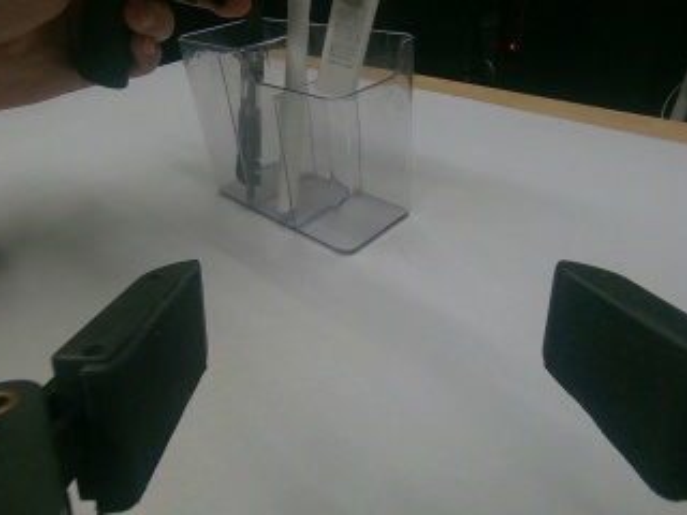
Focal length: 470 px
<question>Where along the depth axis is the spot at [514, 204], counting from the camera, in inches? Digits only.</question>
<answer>11.5</answer>
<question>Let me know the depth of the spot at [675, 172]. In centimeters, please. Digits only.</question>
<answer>31.3</answer>
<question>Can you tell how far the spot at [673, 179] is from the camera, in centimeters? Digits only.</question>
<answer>30.7</answer>
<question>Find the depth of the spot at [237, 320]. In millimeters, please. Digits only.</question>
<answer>220</answer>
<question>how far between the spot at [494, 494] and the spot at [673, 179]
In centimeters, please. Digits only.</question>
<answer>26.0</answer>
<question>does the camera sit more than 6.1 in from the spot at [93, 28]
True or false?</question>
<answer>True.</answer>
